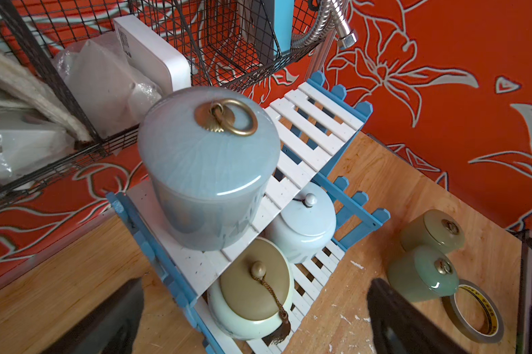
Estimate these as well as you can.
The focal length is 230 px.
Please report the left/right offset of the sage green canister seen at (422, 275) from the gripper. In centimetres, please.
Right by 29.5 centimetres

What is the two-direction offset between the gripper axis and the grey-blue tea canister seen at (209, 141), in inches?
Left by 0.9 inches; up by 1.8 inches

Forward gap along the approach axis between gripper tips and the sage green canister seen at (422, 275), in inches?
8.0 inches

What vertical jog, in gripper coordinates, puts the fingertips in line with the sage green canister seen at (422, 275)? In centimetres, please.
Down by 25.7 centimetres

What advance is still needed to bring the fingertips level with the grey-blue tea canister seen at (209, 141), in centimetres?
4.3 centimetres

